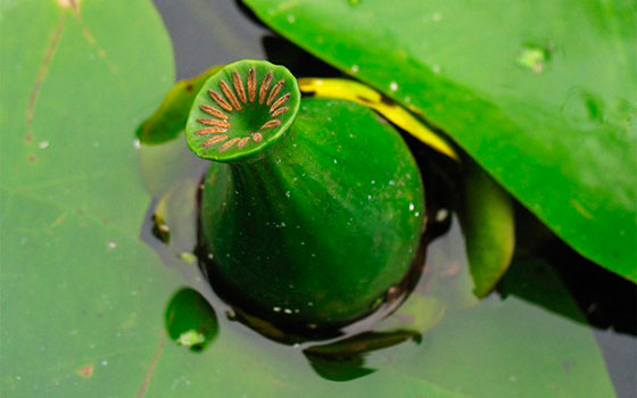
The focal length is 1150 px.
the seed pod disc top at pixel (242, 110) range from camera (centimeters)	15
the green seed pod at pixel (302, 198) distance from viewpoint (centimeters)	16
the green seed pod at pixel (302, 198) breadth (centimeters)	3
